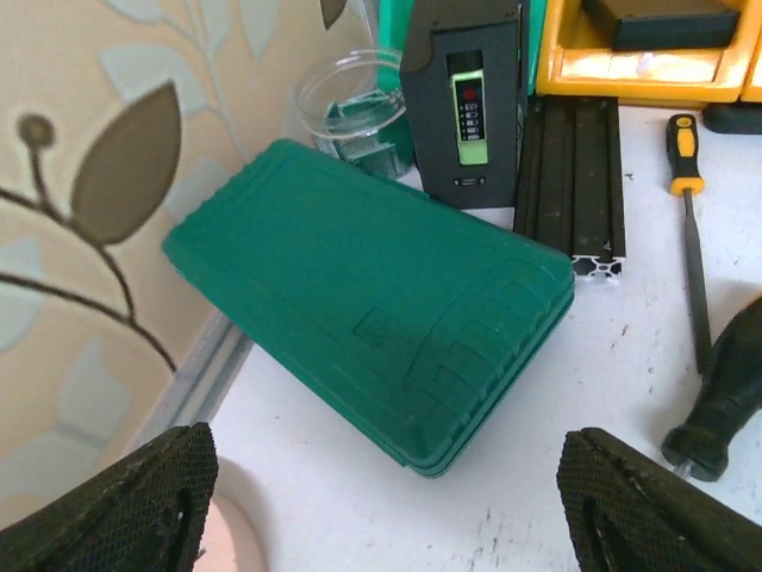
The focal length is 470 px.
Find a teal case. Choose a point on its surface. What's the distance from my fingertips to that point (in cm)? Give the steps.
Where the fingertips would meet: pixel (391, 455), depth ~ 9.5 cm
Teal case: pixel (408, 310), depth ~ 22.3 cm
Forward = object depth - fingertip depth = 22.3 - 9.5 = 12.8 cm
Right of the fingertips ~ 0.9 cm
Down from the fingertips ~ -2.5 cm
Straight-line distance = sqrt(forward**2 + right**2 + down**2) = sqrt(12.8**2 + 0.9**2 + (-2.5)**2) = 13.1 cm
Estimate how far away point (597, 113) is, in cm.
31.1
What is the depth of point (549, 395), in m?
0.231
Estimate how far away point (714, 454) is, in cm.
18.5
